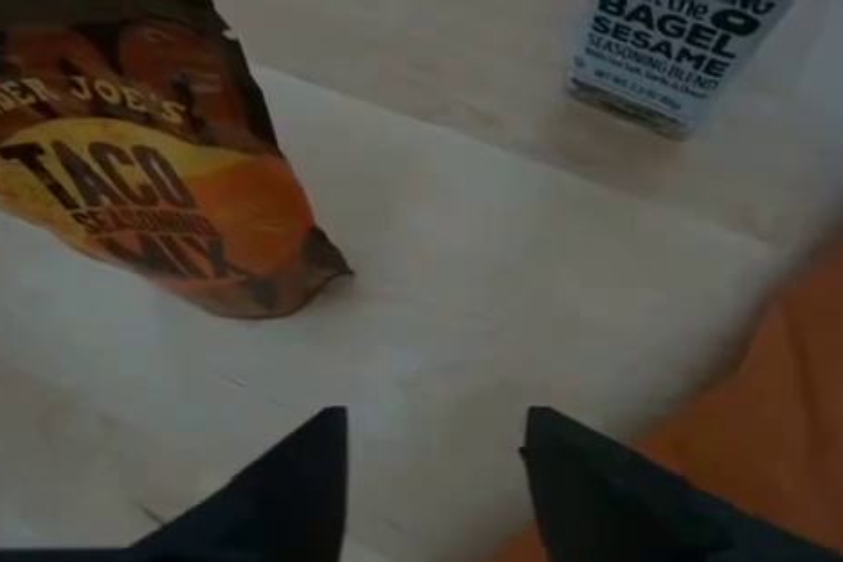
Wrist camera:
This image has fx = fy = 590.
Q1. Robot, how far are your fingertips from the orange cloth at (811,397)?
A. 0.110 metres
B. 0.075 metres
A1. A

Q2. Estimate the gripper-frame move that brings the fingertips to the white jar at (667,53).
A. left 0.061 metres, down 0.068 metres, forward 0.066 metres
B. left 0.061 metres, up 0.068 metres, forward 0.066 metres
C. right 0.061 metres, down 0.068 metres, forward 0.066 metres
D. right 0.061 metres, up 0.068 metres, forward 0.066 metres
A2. D

